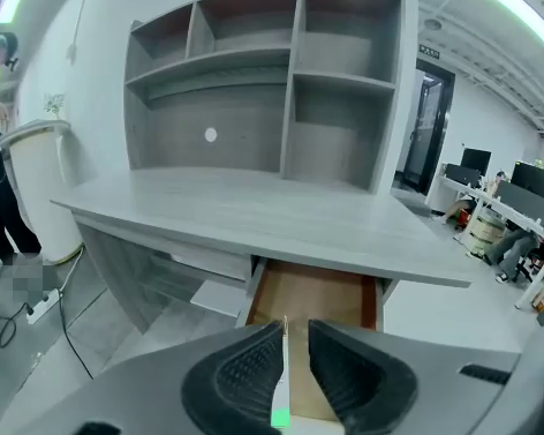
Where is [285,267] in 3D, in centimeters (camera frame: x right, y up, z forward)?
(2.4, -9.1, 31.1)

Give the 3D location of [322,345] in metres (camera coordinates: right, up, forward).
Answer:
(0.029, -0.077, 0.085)

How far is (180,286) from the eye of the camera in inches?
25.63

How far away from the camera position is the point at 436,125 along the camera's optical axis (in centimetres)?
222.4

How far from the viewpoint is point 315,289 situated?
276mm

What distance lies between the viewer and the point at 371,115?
1.443 ft

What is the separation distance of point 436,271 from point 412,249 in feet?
0.147

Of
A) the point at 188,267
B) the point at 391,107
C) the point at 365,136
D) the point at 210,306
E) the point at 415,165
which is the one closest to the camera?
the point at 391,107

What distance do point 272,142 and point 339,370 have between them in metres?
0.586

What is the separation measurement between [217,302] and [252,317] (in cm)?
43.1

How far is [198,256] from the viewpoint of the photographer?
27.5cm

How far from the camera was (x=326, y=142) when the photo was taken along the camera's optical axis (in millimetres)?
507

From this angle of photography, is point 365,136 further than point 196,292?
No

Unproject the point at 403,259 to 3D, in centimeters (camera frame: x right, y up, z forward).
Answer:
(15.3, -4.6, 16.5)

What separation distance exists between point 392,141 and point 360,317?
0.514 meters

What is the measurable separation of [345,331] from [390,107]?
0.481 meters

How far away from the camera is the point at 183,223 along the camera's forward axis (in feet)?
0.727

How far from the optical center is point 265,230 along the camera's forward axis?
213mm

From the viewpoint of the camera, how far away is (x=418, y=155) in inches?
108.59

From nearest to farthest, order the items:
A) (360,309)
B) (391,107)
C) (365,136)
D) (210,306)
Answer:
(360,309)
(391,107)
(365,136)
(210,306)

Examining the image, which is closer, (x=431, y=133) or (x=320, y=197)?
(x=320, y=197)

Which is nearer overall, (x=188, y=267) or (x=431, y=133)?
(x=188, y=267)

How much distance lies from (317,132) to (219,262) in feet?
1.523
